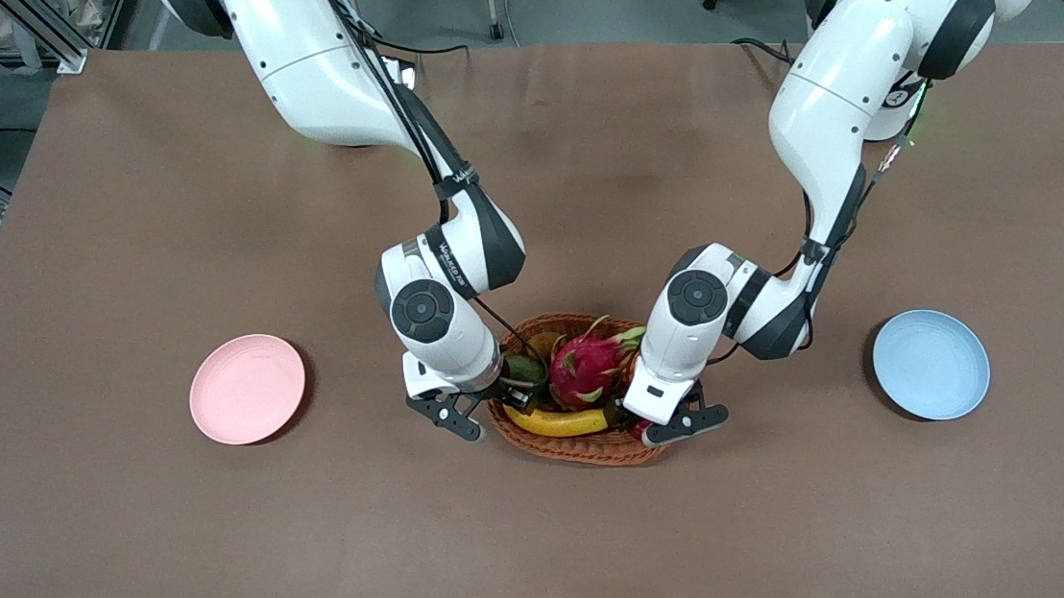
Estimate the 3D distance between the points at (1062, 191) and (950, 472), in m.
0.63
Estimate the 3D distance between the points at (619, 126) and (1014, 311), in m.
0.82
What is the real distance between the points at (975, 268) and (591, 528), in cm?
84.8
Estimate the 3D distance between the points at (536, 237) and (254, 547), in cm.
71.0
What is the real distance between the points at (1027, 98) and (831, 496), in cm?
95.2
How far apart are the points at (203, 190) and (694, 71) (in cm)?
103.0
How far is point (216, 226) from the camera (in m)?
1.23
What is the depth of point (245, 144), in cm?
130.3
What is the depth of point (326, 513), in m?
1.04
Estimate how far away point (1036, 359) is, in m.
1.11
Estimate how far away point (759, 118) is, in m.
1.31
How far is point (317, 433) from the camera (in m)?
1.09
